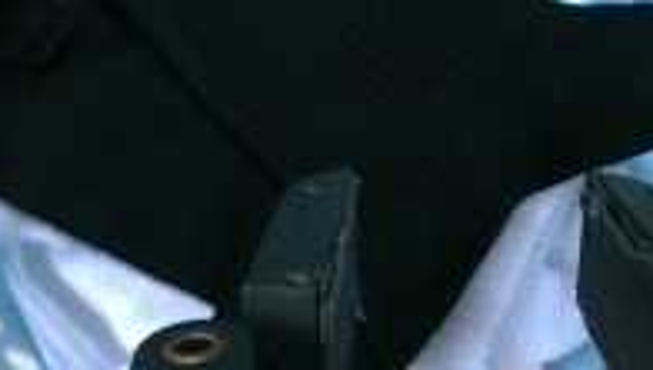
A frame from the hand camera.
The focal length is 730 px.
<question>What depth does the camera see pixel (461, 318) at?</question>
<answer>roughly 14.6 centimetres</answer>
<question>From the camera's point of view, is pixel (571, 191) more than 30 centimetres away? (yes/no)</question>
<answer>no</answer>
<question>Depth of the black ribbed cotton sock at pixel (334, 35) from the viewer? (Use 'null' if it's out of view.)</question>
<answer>roughly 16.4 centimetres</answer>
